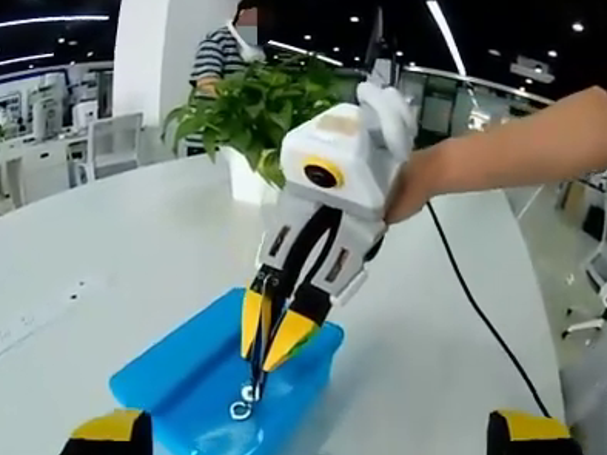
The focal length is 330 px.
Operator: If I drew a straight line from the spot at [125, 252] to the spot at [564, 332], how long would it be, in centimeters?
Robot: Approximately 221.9 centimeters.
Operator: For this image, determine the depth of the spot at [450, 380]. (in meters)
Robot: Maybe 0.280 meters.
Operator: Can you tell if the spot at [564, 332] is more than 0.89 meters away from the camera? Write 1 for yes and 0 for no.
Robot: 1
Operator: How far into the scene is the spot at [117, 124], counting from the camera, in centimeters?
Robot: About 205.9 centimeters.
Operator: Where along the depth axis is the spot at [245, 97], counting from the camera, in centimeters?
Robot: 59.3 centimeters from the camera.
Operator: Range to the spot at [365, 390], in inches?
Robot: It's roughly 10.5 inches from the lens.
